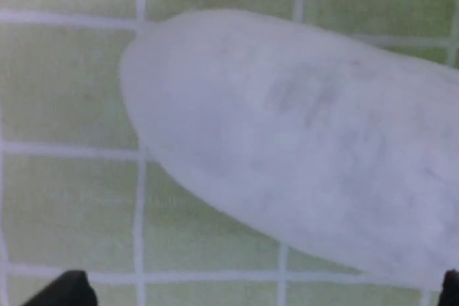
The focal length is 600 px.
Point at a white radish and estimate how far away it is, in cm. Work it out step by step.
Pixel: (360, 147)
Opposite edges: (329, 259), (390, 52)
Size in the image = √((390 − 329)² + (259 − 52)²) = 216 px
Real size ≈ 5.4 cm
Distance = focal length × real size ÷ size in the image = 600 × 5.4 ÷ 216 = 15.0 cm
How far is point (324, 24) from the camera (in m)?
0.185
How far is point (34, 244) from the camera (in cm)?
20.8
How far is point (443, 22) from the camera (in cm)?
18.3
